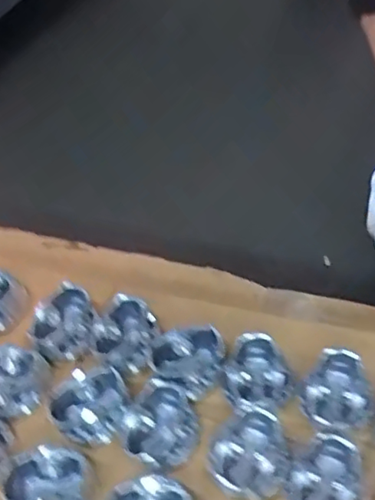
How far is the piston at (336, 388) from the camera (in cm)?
55.9
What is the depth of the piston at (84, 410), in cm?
58.0
